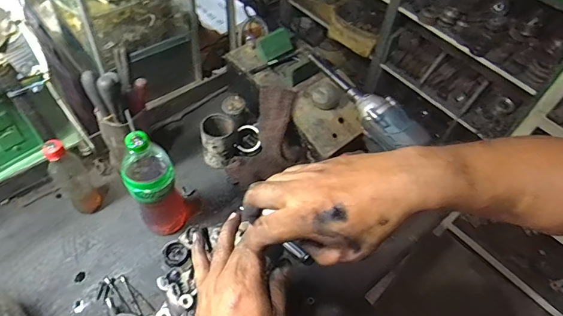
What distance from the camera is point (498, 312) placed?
1.668 m

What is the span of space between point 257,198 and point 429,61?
1.567m

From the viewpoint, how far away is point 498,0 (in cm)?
142.7

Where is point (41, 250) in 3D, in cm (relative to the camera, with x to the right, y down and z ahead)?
(-44.9, 17.3, 75.1)

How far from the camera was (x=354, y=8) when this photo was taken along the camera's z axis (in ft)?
5.695

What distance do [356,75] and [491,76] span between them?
618 mm

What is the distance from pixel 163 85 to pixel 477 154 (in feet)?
2.606

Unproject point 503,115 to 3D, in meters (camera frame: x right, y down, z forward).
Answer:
(0.830, -0.158, 1.506)

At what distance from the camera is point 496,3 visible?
1.395m

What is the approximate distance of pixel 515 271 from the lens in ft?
5.001

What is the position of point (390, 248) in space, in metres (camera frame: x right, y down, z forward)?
(0.220, 0.182, 0.813)

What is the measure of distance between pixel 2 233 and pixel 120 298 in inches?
10.67

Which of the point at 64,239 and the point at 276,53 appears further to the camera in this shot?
the point at 276,53

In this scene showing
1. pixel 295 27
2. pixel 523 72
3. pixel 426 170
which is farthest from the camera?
pixel 295 27

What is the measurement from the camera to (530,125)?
1180 millimetres

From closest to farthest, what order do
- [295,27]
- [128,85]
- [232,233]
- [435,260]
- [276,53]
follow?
[232,233] < [128,85] < [276,53] < [435,260] < [295,27]

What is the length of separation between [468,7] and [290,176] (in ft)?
4.546

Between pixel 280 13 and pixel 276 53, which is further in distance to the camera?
pixel 280 13

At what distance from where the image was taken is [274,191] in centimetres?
36.9

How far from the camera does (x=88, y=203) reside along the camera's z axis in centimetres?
78.9

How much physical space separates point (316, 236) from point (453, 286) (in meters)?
1.639

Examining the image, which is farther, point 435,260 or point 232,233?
point 435,260

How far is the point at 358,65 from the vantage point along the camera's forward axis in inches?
75.09
